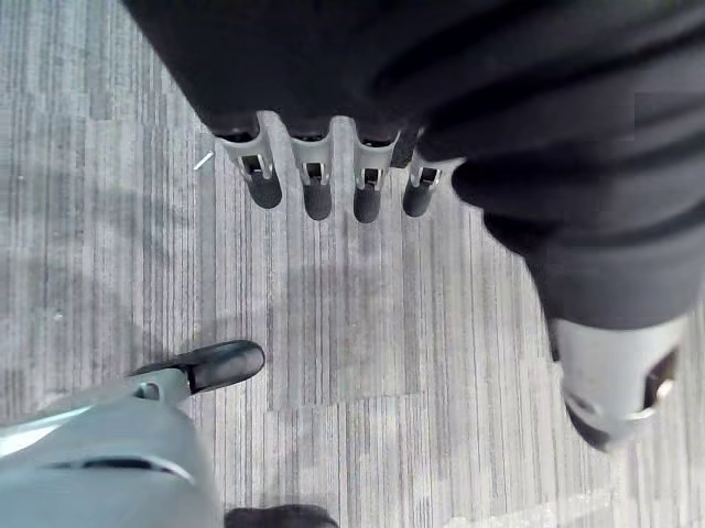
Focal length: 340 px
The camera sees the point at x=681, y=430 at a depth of 87.7 cm.
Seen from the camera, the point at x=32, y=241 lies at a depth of 48.1 cm.
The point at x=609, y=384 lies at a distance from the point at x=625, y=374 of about 0.6 cm.
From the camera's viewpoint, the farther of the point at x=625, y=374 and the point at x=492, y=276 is the point at x=492, y=276.
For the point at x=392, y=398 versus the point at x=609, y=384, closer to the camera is the point at x=609, y=384.
